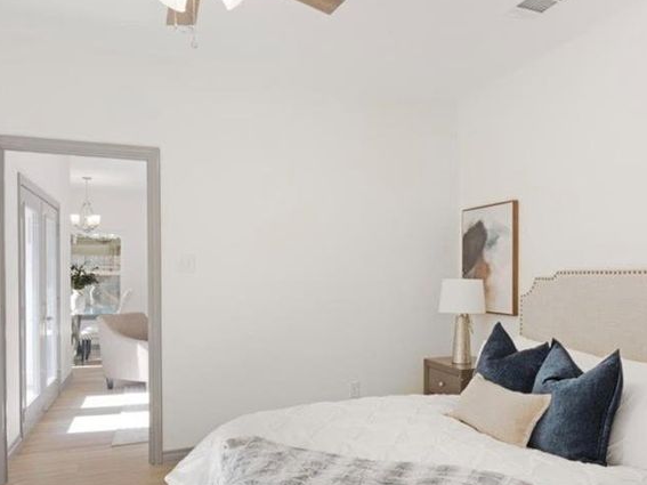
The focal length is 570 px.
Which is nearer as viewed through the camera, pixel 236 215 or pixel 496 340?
pixel 496 340

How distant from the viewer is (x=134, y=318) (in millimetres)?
6696

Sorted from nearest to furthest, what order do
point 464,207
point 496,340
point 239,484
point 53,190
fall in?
1. point 239,484
2. point 496,340
3. point 464,207
4. point 53,190

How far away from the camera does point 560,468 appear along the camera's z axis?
1.95 m

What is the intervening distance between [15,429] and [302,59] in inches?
128

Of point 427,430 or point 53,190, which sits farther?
point 53,190

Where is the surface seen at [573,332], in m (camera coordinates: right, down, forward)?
(1.42, 0.51, 3.09)

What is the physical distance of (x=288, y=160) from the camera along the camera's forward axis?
4.26 m

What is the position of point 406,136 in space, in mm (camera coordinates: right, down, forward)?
(675, -844, 4576)

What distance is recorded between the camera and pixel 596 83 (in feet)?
10.3

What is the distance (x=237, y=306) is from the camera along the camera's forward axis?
4085mm

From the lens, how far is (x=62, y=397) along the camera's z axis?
19.8 feet

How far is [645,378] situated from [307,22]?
8.24 ft

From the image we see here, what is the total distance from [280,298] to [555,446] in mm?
2411

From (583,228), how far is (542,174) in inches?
20.8

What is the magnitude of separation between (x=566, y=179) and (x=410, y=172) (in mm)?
1450

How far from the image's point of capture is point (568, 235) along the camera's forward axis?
10.9 ft

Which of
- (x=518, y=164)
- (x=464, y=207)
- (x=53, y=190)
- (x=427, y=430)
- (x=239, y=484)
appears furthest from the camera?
(x=53, y=190)

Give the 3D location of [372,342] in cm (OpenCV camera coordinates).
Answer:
(39, 78, 441)

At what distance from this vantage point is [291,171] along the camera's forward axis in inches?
168

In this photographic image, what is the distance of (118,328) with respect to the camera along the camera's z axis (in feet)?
21.6

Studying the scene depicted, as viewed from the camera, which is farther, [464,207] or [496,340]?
[464,207]

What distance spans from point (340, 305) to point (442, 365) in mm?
903
